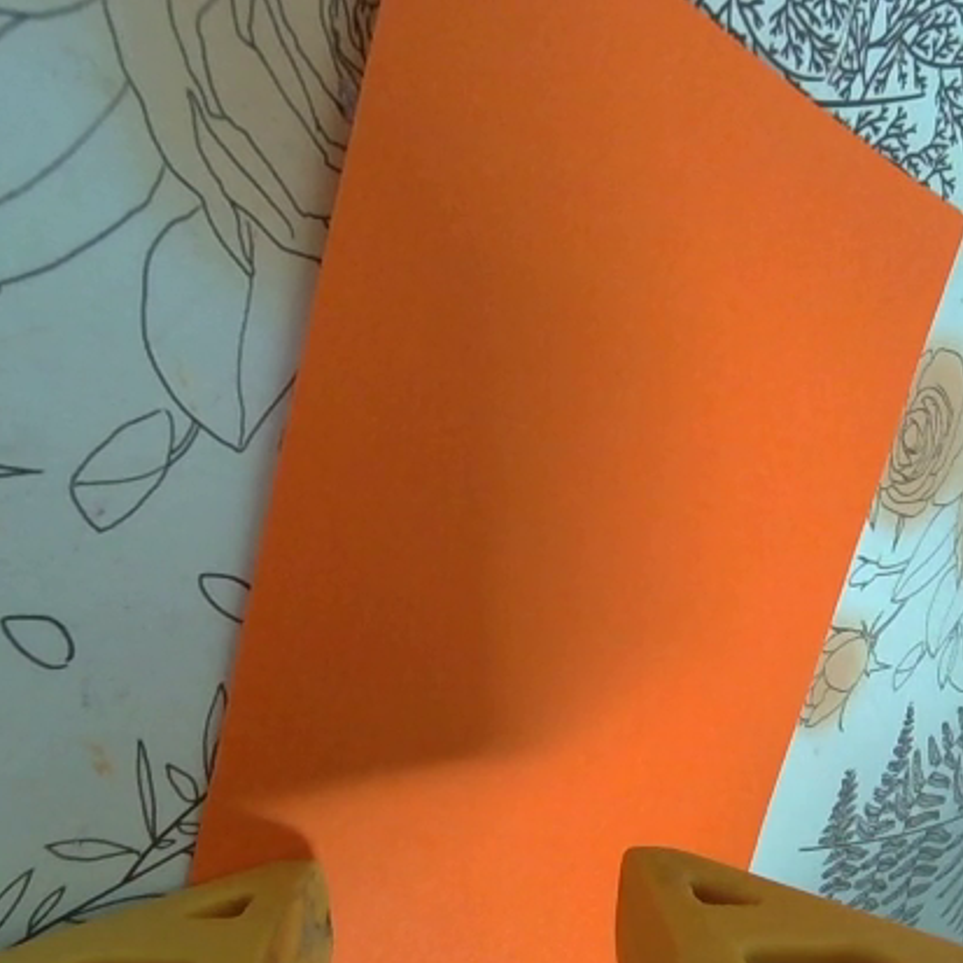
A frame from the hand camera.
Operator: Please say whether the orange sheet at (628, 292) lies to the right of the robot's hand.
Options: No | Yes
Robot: Yes
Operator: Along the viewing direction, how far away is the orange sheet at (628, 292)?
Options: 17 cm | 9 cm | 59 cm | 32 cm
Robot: 9 cm
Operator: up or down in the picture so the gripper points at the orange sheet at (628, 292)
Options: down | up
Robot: up
